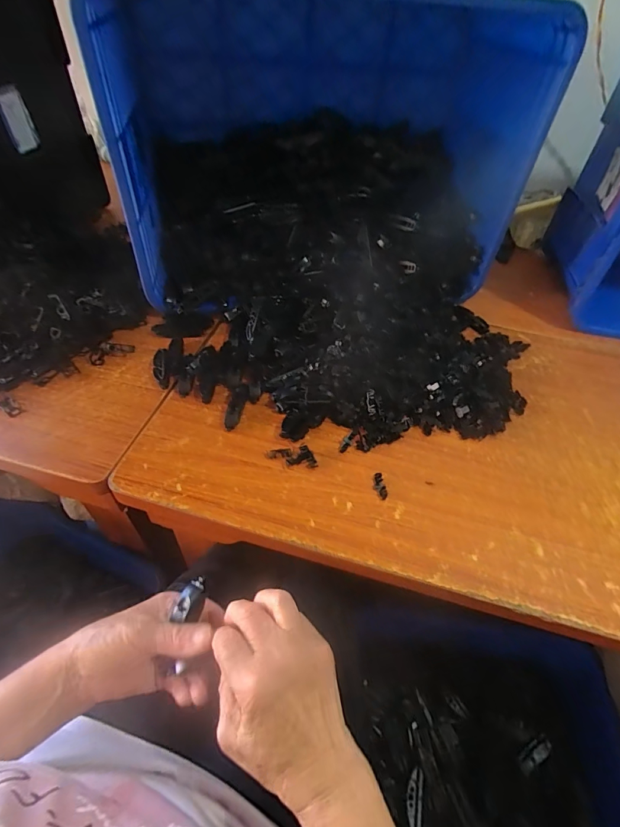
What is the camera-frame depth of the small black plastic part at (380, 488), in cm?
47.8
